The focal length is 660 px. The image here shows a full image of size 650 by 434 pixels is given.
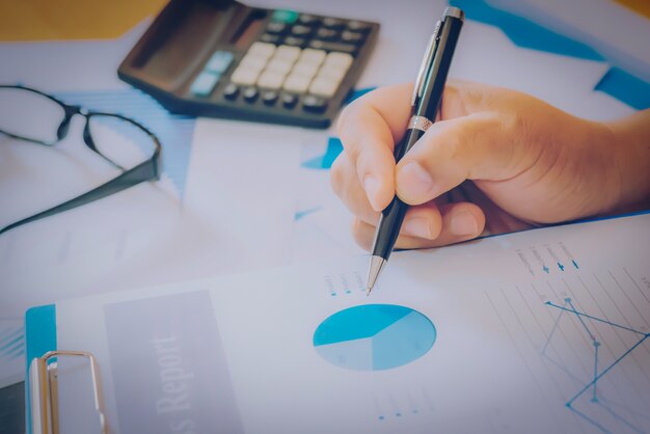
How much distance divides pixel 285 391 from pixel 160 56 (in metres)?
0.35

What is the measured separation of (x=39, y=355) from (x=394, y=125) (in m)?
0.26

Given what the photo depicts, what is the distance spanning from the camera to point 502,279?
384 millimetres

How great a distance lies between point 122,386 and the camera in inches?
13.4

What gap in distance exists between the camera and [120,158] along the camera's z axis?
506 mm

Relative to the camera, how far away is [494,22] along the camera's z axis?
0.63 m

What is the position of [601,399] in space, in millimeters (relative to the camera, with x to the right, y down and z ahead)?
(134, 88, 321)

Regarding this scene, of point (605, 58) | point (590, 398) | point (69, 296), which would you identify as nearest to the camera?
point (590, 398)

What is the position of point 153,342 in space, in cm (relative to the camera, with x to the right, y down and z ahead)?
(-9, 7, 36)

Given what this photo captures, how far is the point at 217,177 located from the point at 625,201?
291 mm

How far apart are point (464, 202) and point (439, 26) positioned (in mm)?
118

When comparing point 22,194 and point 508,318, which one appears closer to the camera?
point 508,318

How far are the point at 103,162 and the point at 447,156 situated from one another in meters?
0.27

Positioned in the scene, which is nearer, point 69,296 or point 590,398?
point 590,398

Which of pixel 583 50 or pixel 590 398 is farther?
pixel 583 50

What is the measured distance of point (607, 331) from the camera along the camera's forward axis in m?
0.35

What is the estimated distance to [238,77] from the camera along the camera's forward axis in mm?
536

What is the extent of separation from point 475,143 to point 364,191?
0.08 metres

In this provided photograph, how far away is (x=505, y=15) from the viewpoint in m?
0.63

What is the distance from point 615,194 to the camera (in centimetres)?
46

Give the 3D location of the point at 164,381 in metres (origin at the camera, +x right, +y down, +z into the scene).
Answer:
(-0.08, 0.08, 0.34)

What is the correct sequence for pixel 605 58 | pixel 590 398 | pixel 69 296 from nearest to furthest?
pixel 590 398 → pixel 69 296 → pixel 605 58

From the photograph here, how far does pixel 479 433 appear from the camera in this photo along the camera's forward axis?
31 centimetres
